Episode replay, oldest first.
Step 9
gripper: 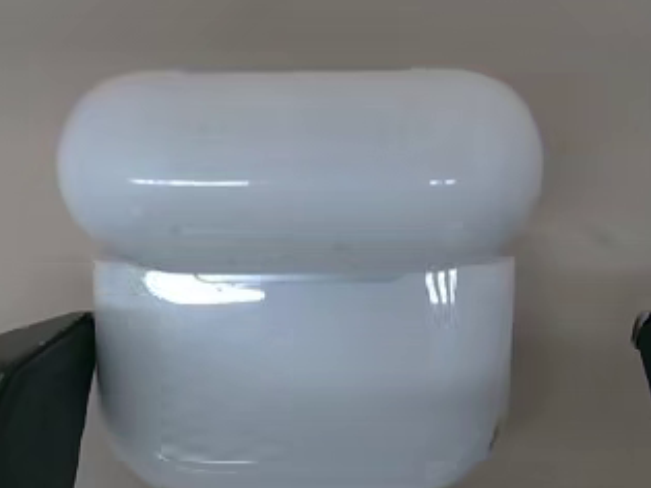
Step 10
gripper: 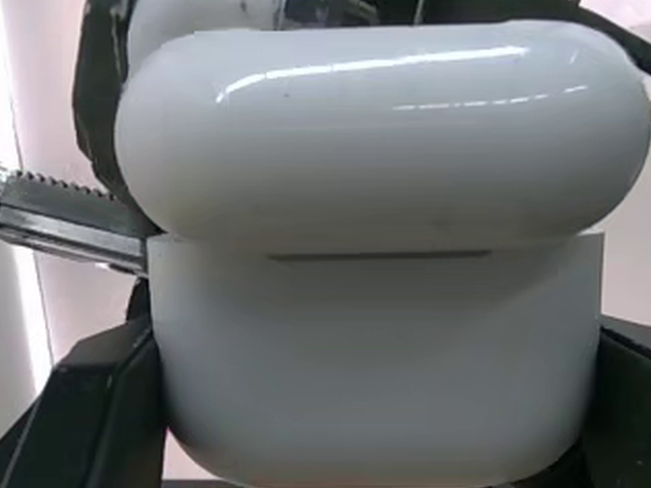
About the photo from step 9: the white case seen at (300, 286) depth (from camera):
8.8 cm.
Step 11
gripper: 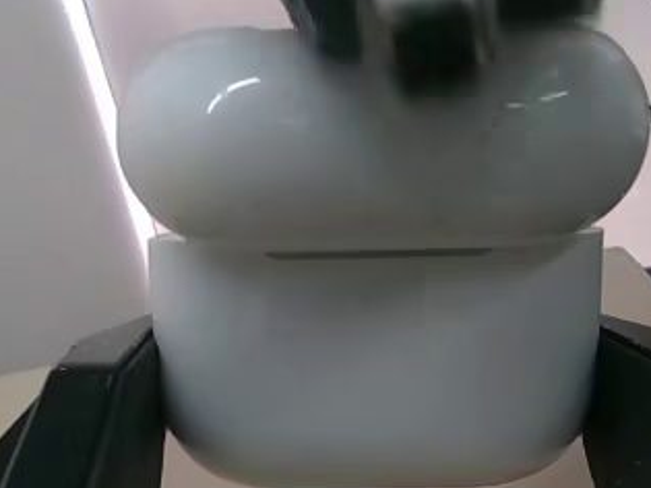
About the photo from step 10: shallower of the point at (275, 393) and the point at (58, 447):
The point at (58, 447).
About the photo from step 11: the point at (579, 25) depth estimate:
7.3 cm.
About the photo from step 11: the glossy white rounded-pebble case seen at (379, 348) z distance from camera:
8.4 cm.
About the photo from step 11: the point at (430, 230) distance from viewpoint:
7.8 cm.
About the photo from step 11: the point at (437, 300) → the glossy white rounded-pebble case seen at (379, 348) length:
0.8 cm.
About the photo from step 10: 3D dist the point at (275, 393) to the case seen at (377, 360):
1.1 cm.
